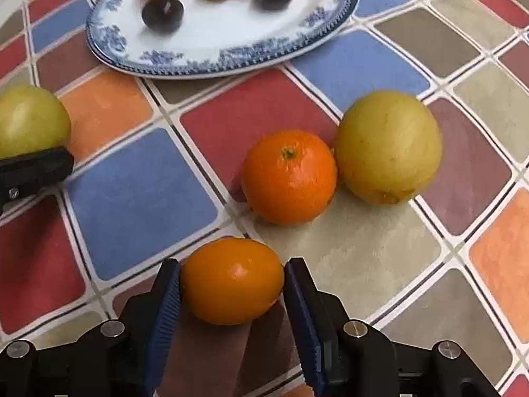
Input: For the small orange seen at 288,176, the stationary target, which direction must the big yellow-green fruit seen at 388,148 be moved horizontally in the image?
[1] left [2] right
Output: 1
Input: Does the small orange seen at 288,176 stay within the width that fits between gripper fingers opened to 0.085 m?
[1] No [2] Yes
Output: 2
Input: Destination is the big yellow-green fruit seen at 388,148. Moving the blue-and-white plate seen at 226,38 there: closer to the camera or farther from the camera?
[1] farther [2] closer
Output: 2
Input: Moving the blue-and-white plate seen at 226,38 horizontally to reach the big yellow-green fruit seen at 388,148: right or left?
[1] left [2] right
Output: 2
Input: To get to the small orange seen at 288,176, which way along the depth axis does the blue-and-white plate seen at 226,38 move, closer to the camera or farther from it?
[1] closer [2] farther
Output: 1
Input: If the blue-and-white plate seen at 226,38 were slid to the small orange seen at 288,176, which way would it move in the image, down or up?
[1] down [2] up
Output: 1
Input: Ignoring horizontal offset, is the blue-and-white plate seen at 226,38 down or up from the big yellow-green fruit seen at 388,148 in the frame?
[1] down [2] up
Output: 2
